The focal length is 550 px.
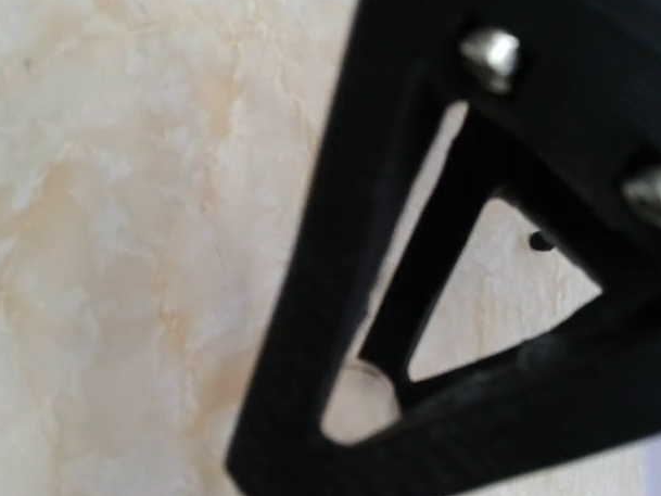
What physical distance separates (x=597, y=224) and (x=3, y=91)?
0.175 m

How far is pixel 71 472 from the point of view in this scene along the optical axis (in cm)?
15.2

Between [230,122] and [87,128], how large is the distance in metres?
0.062

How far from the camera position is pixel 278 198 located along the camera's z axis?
0.232m

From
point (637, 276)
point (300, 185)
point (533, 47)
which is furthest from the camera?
point (300, 185)

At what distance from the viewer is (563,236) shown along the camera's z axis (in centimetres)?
11.3

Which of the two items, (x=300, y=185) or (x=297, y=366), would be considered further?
(x=300, y=185)

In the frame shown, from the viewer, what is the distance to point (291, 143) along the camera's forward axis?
244 millimetres

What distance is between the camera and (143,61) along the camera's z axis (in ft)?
0.649

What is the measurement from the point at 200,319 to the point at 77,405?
5.3cm

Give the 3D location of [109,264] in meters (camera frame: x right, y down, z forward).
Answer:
(-0.073, 0.005, 0.175)

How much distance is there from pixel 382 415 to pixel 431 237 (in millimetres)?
41

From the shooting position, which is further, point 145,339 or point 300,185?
point 300,185

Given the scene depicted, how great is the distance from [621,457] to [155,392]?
1.483ft

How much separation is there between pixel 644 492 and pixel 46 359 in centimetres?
57.1

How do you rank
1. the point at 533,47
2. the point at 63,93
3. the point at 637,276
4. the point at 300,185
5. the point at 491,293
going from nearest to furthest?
the point at 533,47, the point at 637,276, the point at 63,93, the point at 300,185, the point at 491,293

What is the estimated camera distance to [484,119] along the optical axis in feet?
0.398

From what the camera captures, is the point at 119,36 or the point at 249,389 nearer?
the point at 249,389

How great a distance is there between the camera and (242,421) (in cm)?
6.9

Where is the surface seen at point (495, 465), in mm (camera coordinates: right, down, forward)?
(17, 22, 54)

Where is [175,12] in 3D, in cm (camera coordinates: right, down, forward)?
(-6.3, -9.7, 21.2)

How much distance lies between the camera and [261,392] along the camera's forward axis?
0.067 metres

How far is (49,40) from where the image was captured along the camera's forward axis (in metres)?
0.172
